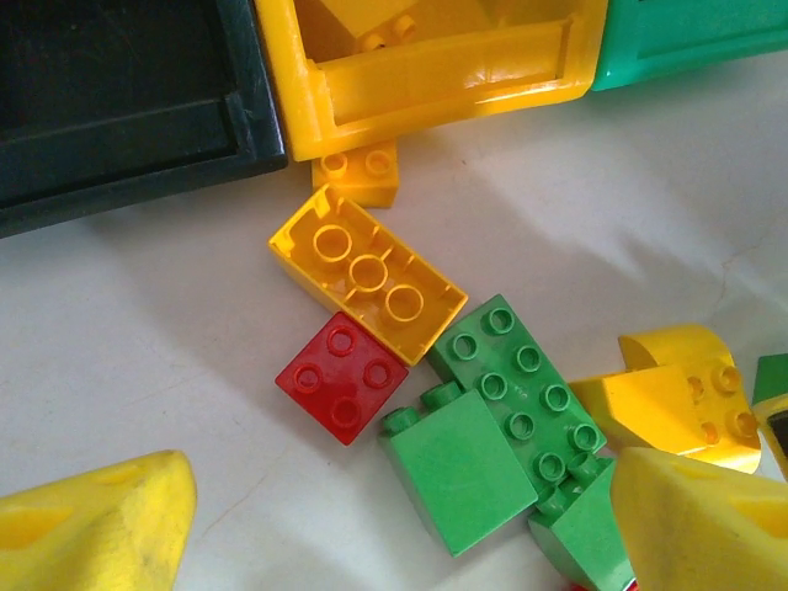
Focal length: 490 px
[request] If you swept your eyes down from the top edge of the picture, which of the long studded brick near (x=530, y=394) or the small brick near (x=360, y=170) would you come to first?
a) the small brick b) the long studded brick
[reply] a
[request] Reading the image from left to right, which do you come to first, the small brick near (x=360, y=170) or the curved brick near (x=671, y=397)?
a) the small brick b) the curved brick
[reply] a
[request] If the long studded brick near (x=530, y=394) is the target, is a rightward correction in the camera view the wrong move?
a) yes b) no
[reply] b
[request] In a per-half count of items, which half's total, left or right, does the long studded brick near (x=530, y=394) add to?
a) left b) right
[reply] b
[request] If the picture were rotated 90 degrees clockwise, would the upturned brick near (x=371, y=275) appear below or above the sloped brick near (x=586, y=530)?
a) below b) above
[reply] b
